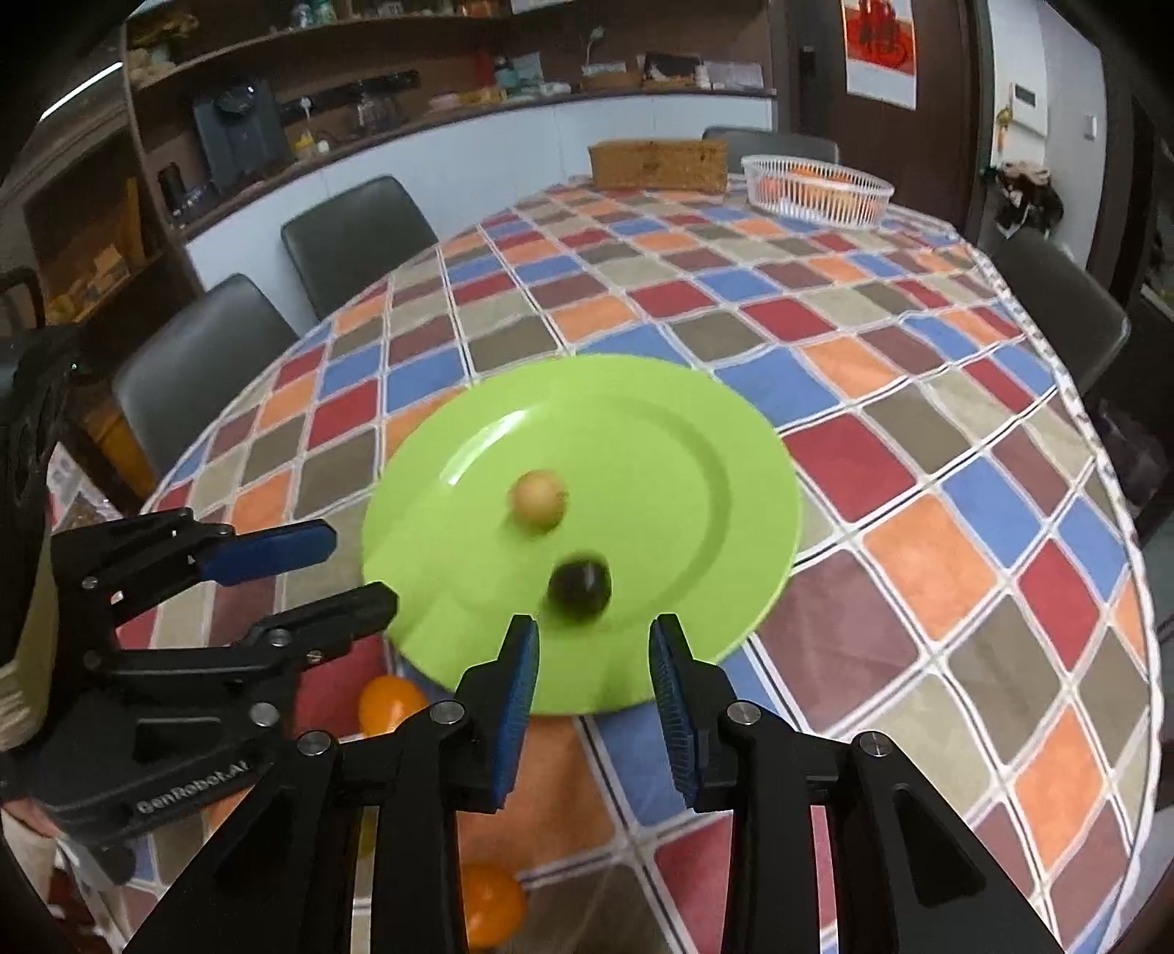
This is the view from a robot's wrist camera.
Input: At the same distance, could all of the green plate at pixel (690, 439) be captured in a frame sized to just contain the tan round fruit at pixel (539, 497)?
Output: no
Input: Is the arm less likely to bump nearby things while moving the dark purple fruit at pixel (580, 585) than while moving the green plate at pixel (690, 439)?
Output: yes
